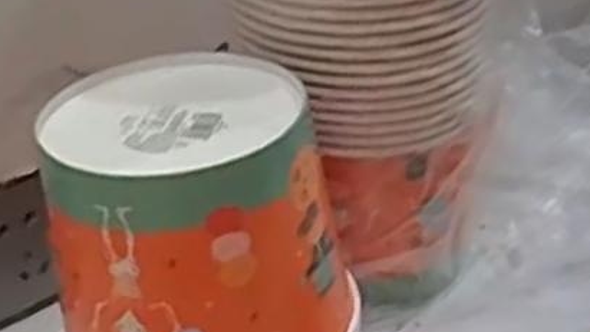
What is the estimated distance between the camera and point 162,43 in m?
0.66

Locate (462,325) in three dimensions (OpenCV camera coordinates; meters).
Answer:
(0.110, 0.105, 0.616)

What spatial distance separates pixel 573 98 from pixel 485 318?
0.23 meters

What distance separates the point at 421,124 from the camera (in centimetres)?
56.0

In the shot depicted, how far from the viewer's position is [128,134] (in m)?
0.49

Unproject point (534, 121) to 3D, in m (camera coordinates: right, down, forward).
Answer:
(0.193, -0.036, 0.754)

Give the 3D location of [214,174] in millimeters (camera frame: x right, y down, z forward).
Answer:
(-35, 4, 438)

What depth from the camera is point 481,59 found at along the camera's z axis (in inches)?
22.62

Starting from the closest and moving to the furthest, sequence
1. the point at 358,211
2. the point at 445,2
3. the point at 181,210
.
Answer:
the point at 181,210, the point at 445,2, the point at 358,211

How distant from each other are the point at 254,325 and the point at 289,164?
82 mm

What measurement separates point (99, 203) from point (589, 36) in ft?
1.53

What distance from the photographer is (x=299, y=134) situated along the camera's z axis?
0.47m

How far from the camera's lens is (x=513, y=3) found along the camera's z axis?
0.60 m

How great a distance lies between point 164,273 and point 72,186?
0.187 feet

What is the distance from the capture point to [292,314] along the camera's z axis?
0.49 metres

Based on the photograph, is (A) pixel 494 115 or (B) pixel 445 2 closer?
(B) pixel 445 2

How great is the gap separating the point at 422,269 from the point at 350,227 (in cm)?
5.8

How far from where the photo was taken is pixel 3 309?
0.65m

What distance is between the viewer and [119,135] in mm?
488

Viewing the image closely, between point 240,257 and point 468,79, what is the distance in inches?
7.49

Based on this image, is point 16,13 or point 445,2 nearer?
point 445,2

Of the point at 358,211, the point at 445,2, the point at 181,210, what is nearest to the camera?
the point at 181,210
